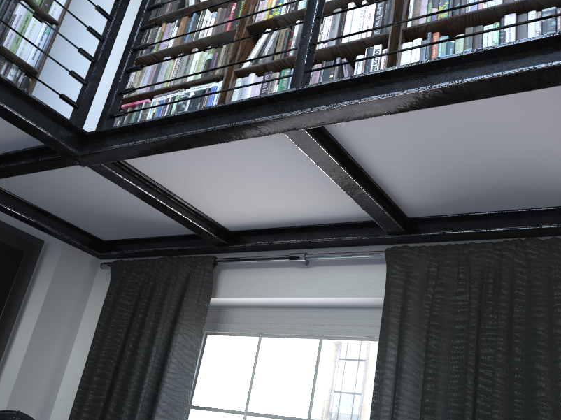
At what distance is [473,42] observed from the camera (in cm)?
238

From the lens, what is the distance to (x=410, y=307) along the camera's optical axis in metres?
2.20

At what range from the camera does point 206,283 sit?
2.83 m

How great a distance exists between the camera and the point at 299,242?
2.66m

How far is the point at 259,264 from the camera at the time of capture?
2830mm

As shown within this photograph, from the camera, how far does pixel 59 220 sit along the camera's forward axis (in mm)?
3202

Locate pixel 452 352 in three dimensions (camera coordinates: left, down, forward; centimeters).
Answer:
(-58, 48, 209)

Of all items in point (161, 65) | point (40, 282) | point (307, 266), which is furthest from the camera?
point (161, 65)

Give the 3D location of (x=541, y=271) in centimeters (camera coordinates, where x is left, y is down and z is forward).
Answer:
(-86, 20, 201)

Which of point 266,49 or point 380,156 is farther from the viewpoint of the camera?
point 266,49

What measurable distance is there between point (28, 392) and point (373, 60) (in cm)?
225

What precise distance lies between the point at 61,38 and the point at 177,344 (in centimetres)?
178

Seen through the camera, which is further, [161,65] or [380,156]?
[161,65]

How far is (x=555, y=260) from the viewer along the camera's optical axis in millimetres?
2014

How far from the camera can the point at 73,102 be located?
7.43 feet

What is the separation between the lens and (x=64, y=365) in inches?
127

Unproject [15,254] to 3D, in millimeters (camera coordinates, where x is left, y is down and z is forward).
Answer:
(1326, 223, 3178)

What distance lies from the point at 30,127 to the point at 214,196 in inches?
30.0

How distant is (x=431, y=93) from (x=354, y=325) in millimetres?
1311

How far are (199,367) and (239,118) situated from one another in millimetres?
1474

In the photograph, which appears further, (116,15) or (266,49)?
(266,49)

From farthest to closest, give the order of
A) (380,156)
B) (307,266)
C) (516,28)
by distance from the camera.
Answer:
1. (307,266)
2. (516,28)
3. (380,156)

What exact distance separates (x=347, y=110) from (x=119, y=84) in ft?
3.49
